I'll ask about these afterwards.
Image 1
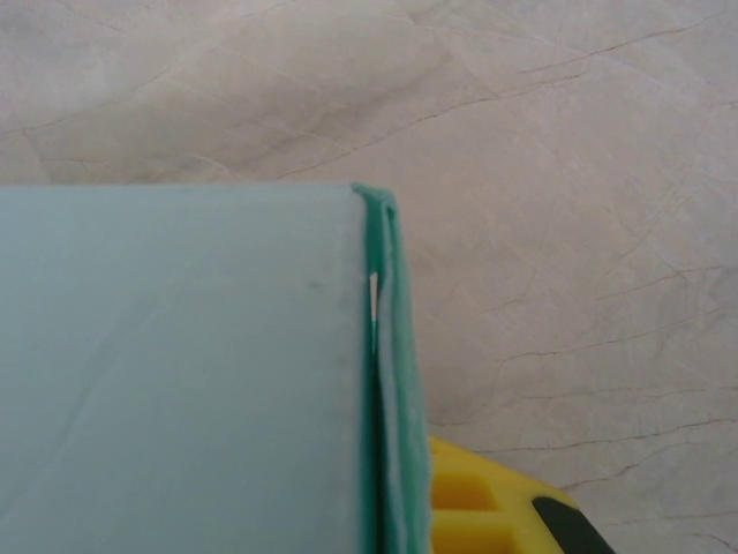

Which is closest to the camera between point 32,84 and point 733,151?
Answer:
point 733,151
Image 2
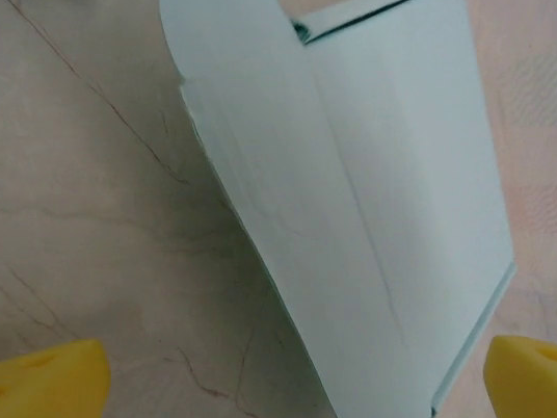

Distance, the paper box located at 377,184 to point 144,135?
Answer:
0.073m
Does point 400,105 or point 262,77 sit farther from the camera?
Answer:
point 400,105
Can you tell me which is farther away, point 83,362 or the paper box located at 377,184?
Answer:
the paper box located at 377,184
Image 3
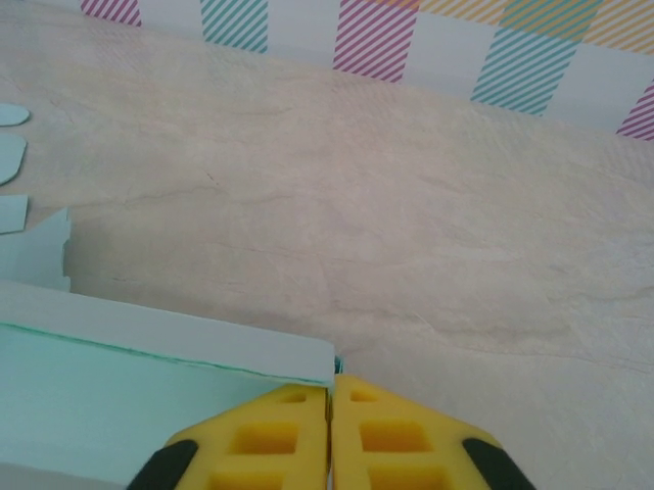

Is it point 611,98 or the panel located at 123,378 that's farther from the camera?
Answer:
point 611,98
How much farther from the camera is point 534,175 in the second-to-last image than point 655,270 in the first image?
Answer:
0.217m
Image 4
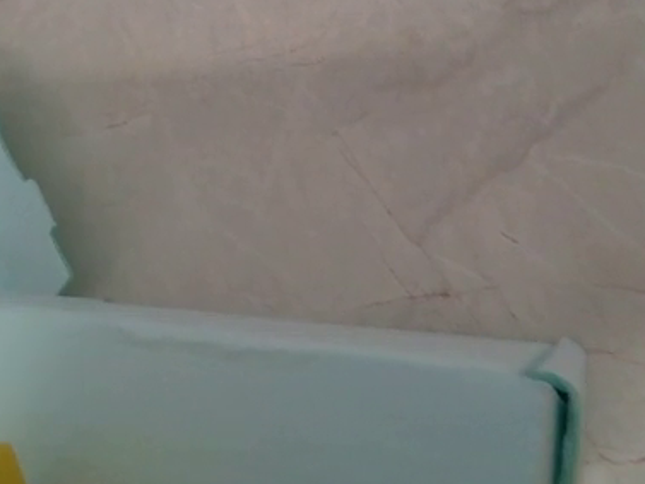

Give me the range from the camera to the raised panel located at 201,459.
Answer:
0.094m
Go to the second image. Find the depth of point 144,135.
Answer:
0.121m
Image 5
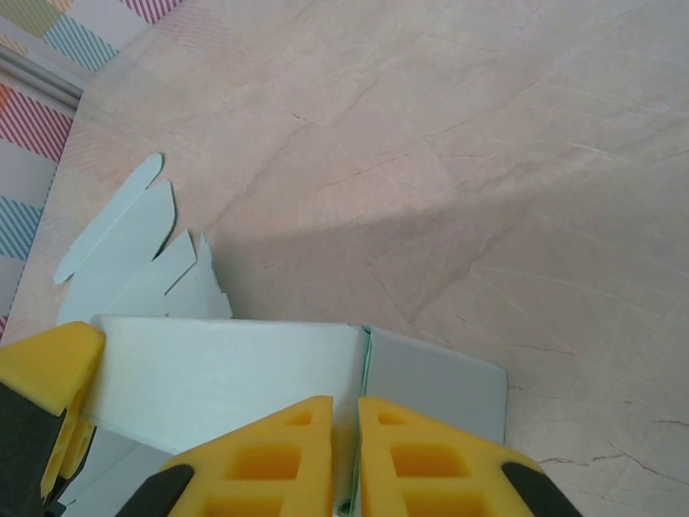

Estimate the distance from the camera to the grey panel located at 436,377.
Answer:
0.126m
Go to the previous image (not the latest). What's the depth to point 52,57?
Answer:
0.245m
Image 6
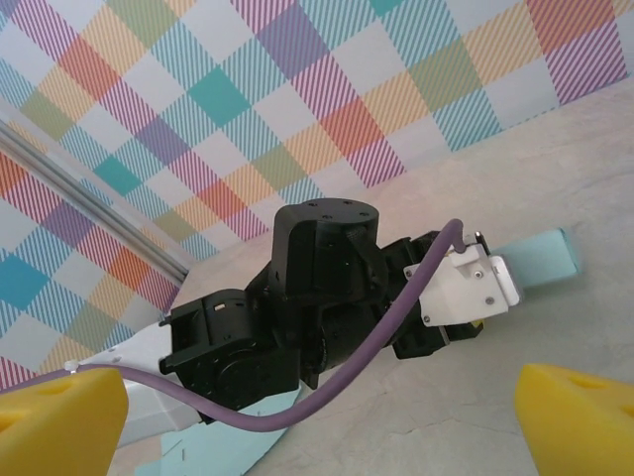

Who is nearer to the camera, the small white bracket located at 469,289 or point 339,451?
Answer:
the small white bracket located at 469,289
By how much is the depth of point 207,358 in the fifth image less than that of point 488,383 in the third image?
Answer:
0.096m
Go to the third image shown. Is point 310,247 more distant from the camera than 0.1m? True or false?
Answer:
true
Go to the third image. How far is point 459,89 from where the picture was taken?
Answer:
0.484m
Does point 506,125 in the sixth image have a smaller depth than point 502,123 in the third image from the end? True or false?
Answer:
false
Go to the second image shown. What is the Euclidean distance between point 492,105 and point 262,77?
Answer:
0.251m
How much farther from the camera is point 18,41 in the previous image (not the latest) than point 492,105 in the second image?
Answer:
0.342m
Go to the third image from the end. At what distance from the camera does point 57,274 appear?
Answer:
0.234m
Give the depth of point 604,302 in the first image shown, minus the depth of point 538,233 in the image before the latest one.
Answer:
-0.044m
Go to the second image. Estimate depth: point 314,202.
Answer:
0.110m
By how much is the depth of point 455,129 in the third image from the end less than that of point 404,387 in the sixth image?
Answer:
0.253m
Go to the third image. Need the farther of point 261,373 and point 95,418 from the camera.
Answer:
point 95,418
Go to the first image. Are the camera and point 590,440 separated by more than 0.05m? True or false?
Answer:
true
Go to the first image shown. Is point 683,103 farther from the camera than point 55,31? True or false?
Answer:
false
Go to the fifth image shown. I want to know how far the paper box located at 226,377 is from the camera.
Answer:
0.121m
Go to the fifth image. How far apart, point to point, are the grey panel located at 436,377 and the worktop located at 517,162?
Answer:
0.121m
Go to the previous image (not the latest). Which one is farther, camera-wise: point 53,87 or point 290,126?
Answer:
point 53,87
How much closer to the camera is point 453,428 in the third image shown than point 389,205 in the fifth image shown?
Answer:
0.170m
